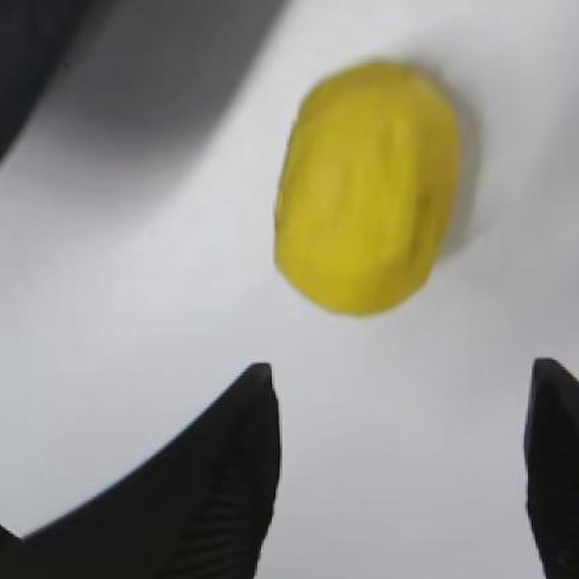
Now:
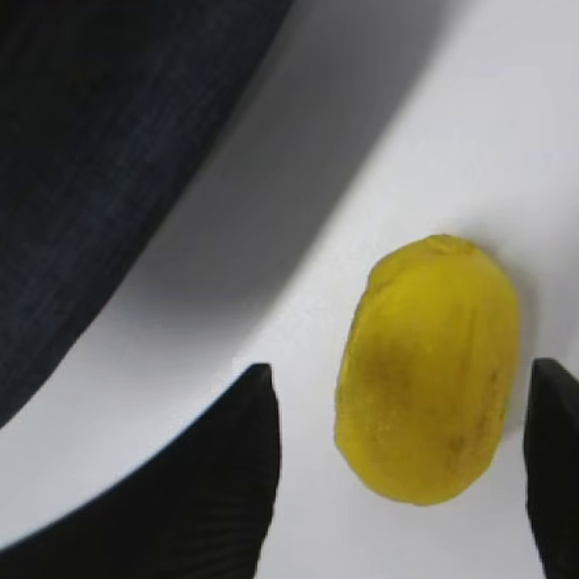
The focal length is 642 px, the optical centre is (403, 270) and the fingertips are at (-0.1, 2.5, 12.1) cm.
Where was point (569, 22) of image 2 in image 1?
out of view
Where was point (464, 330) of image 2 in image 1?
[396, 161]
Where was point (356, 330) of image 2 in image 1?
[285, 166]
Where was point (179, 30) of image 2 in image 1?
out of view
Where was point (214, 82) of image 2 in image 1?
out of view
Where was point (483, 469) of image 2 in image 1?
[422, 283]
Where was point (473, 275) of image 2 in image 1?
[406, 104]
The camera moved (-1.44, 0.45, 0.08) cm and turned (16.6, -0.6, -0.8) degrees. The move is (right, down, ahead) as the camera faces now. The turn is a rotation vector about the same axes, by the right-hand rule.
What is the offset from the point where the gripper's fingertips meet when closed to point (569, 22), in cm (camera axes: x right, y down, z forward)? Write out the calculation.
Match in image 1: out of view, so can't triangulate
Depth by eye ≈ 18.7 cm
Right of the camera = (x − centre x) × depth ÷ focal length = (569 − 403) × 18.7 ÷ 642 = 4.8 cm
Down from the camera = (y − centre y) × depth ÷ focal length = (22 − 270) × 18.7 ÷ 642 = -7.2 cm
From the fingertips = (right, down, depth) − fingertips = (4.8, -7.2, 18.7) − (-0.1, 2.5, 12.1) = (4.9, -9.7, 6.6) cm
Between the fingers? no
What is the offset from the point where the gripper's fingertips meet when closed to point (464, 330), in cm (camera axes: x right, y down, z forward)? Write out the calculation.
Match in image 1: (396, 161)
Lens distortion: small
With the camera's turn undone = (396, 161) rotated by (-16.6, 0.6, 0.8) degrees = (403, 348)
Shift in x = 403 − 464 = -61 px
Pixels from centre = 403 − 403 = 0 px
Depth = (focal length × move right − pixels from centre × move ahead) ÷ shift = (642 × (-1.44) − 0 × 0.08) ÷ (-61) = (-924.48 − 0) ÷ (-61) = -924.48 ÷ (-61) = 15.2 cm
Right of the camera = (x − centre x) × depth ÷ focal length = (464 − 403) × 15.2 ÷ 642 = 1.4 cm
Down from the camera = (y − centre y) × depth ÷ focal length = (330 − 270) × 15.2 ÷ 642 = 1.4 cm
From the fingertips = (right, down, depth) − fingertips = (1.4, 1.4, 15.2) − (-0.1, 2.5, 12.1) = (1.5, -1.1, 3.1) cm
Between the fingers? no
